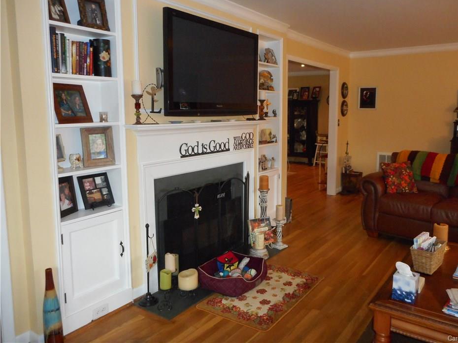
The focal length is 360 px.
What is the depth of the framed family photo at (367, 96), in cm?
636.3
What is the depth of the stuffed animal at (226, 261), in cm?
315.5
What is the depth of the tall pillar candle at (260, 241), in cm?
357.5
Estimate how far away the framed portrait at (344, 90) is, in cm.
632.8
